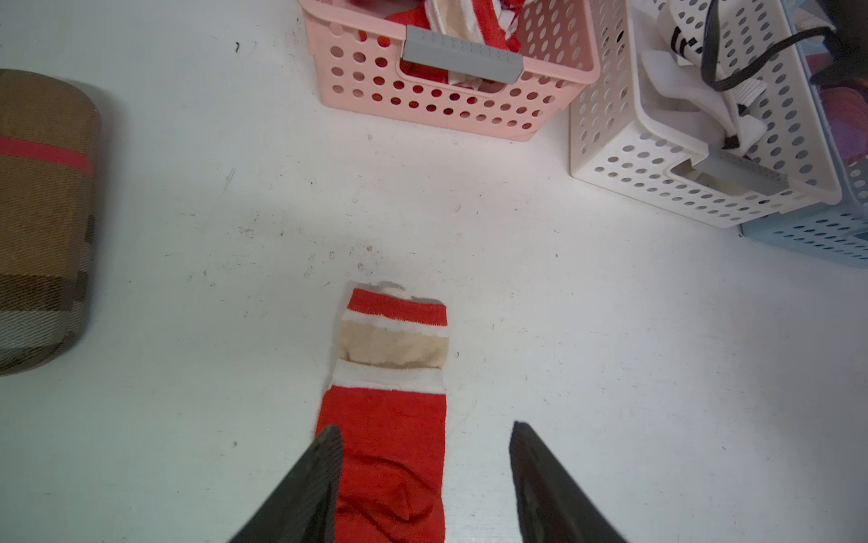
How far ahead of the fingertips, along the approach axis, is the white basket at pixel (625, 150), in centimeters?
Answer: About 19.9 centimeters, forward only.
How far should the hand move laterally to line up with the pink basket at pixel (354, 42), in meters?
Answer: Approximately 0.047 meters to the left.
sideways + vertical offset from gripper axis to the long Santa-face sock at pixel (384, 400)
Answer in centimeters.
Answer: The sideways and vertical offset from the gripper's axis to the long Santa-face sock at pixel (384, 400) is 2.9 centimeters to the left and 7.3 centimeters down.
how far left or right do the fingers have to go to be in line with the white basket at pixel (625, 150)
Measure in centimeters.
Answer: Roughly 16.1 centimeters to the right.
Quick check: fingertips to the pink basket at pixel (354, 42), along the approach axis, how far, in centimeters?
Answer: 16.9 centimeters in the pointing direction.
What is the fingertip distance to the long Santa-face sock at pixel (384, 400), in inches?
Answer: The long Santa-face sock at pixel (384, 400) is 4.3 inches away.
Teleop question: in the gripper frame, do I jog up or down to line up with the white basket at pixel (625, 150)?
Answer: For pointing at the white basket at pixel (625, 150), the required vertical shift in the tool frame is up.
